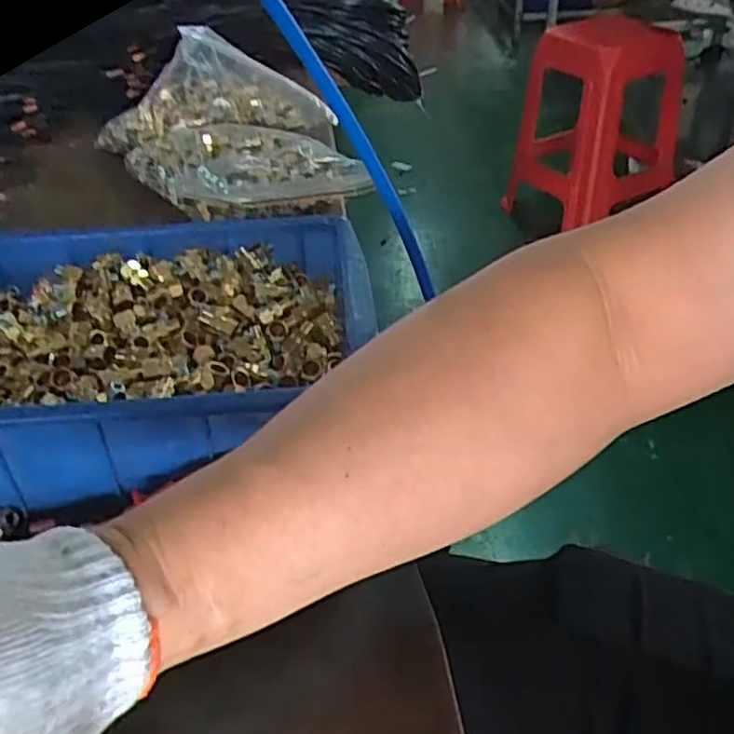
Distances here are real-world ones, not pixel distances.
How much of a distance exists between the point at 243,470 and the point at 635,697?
31.6 cm

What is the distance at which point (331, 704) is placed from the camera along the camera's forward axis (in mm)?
302

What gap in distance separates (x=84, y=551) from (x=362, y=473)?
0.09 m

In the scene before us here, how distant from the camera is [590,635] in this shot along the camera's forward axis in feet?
1.45

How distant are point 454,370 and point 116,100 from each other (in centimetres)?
75.0

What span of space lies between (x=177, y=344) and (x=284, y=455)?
8.36 inches

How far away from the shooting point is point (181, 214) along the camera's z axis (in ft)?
2.16

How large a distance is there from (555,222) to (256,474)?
2.20m

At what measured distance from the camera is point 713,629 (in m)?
0.45

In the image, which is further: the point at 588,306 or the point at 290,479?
the point at 588,306

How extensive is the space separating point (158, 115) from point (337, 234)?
333mm

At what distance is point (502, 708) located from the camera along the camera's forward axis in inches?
16.98

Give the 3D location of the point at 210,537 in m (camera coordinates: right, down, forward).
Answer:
(-0.048, 0.052, 0.218)

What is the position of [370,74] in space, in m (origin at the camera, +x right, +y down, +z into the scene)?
(0.005, -0.443, 1.083)

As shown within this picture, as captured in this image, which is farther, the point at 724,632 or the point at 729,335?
the point at 724,632

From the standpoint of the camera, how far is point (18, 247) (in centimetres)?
49.9

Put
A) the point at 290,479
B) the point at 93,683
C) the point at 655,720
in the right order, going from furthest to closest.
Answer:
the point at 655,720
the point at 290,479
the point at 93,683

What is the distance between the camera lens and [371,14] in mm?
1060

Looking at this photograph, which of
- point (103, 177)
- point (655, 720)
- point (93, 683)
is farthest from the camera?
point (103, 177)

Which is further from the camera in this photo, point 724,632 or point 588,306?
point 724,632

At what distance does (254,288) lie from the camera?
460 mm

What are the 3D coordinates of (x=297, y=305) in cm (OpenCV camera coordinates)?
(-4.3, -3.9, 44.5)

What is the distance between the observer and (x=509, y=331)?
277 mm
